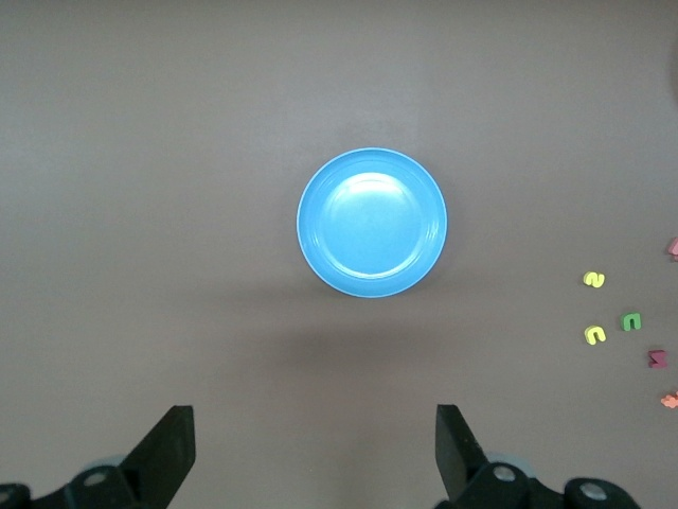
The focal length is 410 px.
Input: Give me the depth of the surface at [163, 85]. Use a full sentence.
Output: The surface at [163, 85] is at a depth of 542mm.
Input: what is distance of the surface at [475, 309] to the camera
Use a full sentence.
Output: The camera's distance to the surface at [475, 309] comes out to 580mm.
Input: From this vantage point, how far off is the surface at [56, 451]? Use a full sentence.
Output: The distance from the camera to the surface at [56, 451] is 622mm.
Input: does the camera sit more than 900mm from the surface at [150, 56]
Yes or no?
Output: No.
